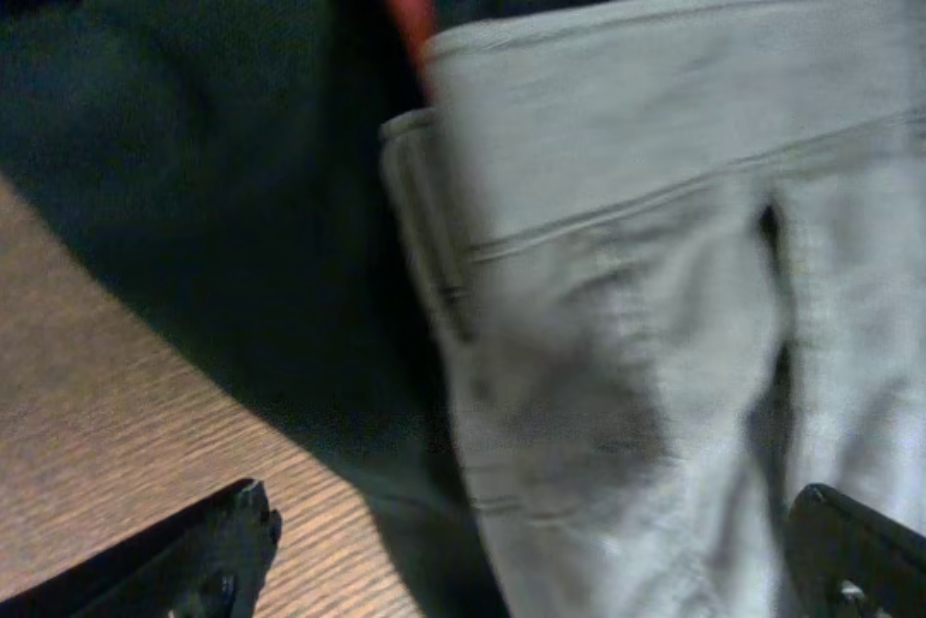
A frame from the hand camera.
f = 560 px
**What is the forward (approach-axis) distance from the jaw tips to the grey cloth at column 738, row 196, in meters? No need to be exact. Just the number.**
0.05

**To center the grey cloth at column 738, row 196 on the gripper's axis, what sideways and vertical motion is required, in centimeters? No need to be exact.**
right 5 / up 4

